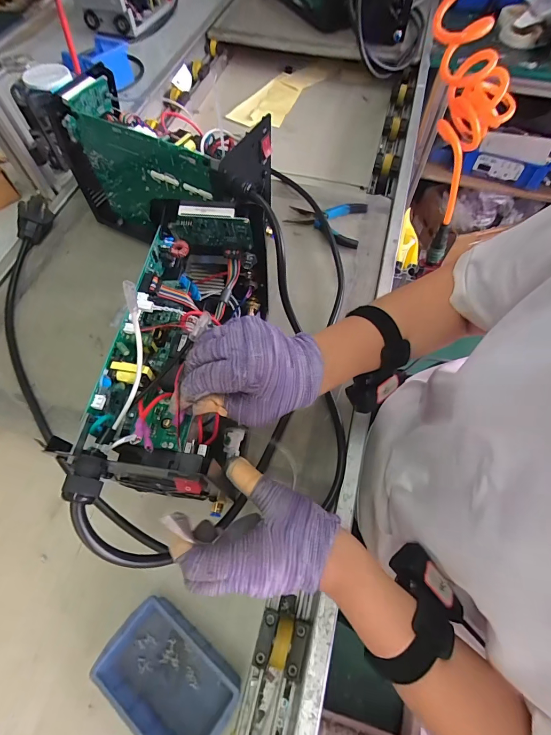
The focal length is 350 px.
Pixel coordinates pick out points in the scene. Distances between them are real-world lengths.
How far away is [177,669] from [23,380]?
16.69 inches

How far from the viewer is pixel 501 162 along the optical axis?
111.1 cm

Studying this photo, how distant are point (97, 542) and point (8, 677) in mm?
309

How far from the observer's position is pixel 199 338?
0.287 m

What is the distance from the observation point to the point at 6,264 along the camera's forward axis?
59.9cm

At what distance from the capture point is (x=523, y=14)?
934 mm

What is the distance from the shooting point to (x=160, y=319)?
13.92 inches

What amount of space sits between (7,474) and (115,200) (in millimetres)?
454

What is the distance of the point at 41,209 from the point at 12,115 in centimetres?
14.5

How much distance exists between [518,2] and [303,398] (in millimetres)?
1369

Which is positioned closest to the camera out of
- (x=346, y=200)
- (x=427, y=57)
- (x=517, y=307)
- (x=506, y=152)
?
(x=517, y=307)

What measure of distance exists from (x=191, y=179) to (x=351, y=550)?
46.4cm

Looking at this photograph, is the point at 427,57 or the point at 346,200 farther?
the point at 427,57

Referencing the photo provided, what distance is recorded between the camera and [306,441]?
468mm

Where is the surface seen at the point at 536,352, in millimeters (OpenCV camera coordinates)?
(173, -10, 235)

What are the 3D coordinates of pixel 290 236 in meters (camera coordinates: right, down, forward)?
(0.027, -0.231, 0.624)

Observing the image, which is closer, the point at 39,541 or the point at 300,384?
the point at 300,384

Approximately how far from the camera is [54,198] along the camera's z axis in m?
0.679

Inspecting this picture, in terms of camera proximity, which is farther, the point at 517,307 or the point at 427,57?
the point at 427,57

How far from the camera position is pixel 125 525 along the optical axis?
42.6 cm

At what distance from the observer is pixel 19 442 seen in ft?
1.704

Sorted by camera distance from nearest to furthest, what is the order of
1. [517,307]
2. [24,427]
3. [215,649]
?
[517,307] → [215,649] → [24,427]

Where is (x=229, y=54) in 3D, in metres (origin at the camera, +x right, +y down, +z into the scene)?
(-0.141, -0.966, 1.092)
